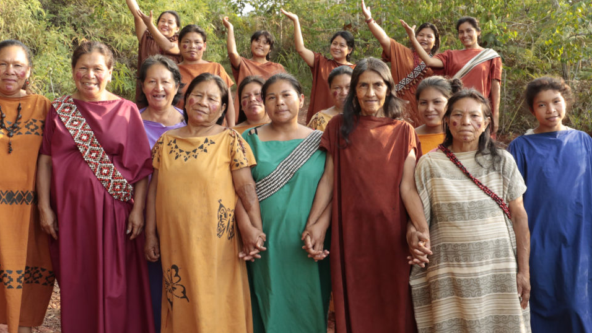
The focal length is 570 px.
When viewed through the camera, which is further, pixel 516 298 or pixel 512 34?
pixel 512 34

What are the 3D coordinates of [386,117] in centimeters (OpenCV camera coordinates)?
(46, -25, 295)

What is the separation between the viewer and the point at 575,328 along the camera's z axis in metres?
3.09

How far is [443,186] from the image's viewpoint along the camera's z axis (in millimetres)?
2830

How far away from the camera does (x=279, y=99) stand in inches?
120

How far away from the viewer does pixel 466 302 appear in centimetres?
275

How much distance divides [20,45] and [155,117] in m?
0.88

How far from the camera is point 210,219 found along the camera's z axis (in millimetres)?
2846

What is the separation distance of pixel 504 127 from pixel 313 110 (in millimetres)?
3370

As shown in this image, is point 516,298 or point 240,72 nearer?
point 516,298

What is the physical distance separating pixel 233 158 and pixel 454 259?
47.6 inches

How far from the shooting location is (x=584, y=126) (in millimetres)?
6989

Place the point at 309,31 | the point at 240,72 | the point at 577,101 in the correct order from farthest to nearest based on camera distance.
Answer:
1. the point at 309,31
2. the point at 577,101
3. the point at 240,72

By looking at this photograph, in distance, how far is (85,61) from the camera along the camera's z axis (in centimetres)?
308

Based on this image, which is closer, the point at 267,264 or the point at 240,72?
the point at 267,264

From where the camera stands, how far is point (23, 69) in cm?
309

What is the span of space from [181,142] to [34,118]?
0.88m

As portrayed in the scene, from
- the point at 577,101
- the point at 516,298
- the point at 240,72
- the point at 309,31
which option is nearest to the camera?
the point at 516,298

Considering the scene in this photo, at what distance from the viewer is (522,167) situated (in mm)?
3213

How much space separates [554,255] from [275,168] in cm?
158

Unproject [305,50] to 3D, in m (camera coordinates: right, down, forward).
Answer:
(0.09, -1.15, 5.64)

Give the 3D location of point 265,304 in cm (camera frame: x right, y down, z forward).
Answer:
(-16, 72, 292)

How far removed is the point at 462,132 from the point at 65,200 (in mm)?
2110
